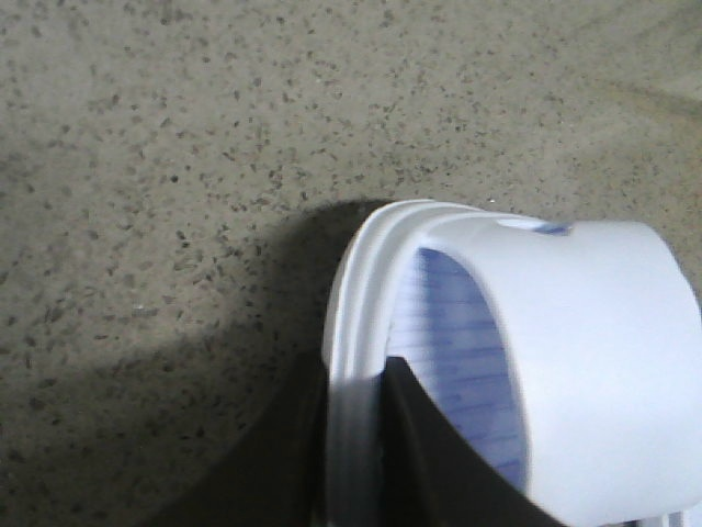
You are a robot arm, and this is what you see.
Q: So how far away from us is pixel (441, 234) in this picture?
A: Approx. 5.3 inches
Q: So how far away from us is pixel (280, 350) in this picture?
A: Approx. 5.9 inches
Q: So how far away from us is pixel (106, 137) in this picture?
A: Approx. 5.3 inches
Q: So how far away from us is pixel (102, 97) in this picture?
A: Approx. 5.4 inches
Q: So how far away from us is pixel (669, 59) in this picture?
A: Approx. 15.0 inches
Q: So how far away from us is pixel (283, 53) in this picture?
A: Approx. 6.9 inches
